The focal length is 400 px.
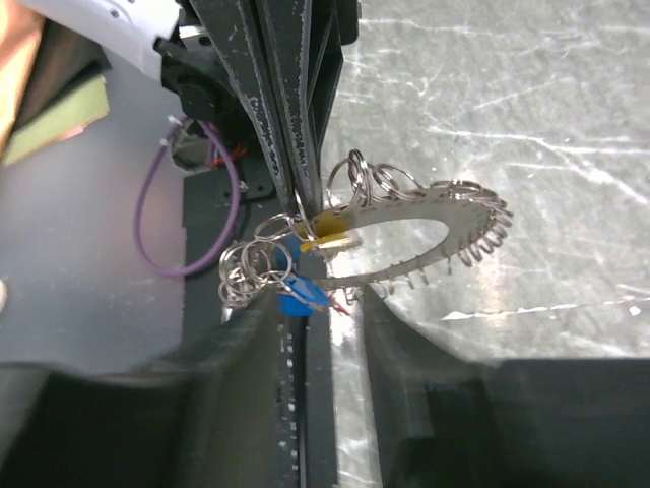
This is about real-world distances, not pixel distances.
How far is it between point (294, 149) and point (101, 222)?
0.44m

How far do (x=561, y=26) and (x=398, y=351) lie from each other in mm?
474

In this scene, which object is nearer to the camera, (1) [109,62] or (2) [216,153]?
(2) [216,153]

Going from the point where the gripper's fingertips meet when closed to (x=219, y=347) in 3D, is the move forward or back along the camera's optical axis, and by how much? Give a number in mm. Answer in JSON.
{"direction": "back", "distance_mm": 61}

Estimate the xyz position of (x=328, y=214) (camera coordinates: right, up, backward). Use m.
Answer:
(-0.002, 0.011, -0.155)

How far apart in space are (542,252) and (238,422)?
12.95 inches

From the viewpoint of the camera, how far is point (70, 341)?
1.446 ft

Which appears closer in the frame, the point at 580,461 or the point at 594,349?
the point at 580,461

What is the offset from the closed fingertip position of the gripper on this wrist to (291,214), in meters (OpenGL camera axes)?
(-0.010, 0.029, -0.001)

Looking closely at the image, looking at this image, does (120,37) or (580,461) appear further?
(120,37)

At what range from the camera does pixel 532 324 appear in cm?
33.5

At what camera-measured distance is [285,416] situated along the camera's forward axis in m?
0.36

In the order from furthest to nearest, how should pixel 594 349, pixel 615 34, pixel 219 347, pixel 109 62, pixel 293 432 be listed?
pixel 109 62 → pixel 615 34 → pixel 293 432 → pixel 594 349 → pixel 219 347

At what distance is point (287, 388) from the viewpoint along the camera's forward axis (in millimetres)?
368

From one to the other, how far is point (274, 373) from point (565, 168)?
0.33 metres

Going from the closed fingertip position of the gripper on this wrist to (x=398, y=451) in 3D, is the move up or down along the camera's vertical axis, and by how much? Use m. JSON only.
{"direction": "down", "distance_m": 0.027}

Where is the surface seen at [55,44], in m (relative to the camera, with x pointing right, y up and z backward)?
(-0.422, 0.300, -0.601)

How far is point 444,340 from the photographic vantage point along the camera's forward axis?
0.35 meters

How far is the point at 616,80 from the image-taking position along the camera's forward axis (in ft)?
1.26

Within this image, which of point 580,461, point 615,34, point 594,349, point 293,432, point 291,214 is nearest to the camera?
point 580,461

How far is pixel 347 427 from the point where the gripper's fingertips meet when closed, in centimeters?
24.4

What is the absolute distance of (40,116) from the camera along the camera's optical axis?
57.3 centimetres

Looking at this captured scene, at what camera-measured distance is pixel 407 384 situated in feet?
0.24

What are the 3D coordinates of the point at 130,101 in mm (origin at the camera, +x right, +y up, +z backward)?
(-275, 191, -539)

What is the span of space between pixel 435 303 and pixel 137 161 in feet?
1.31

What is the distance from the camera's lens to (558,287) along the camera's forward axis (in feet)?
1.11

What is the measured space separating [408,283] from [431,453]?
12.33 inches
